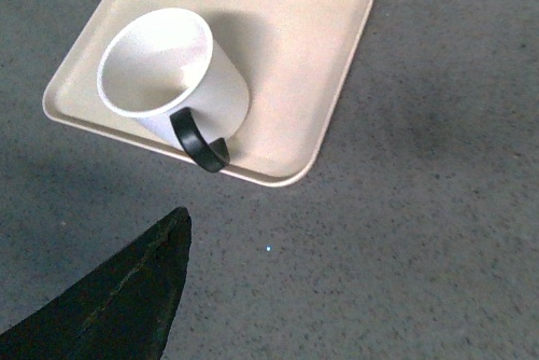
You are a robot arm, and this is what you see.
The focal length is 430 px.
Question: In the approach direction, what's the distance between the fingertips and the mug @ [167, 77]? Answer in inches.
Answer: Looks like 10.9 inches.

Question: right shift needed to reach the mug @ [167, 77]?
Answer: no

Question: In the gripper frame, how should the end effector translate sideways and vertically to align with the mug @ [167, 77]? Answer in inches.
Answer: The gripper should go 6.2 inches to the left and 3.3 inches down.

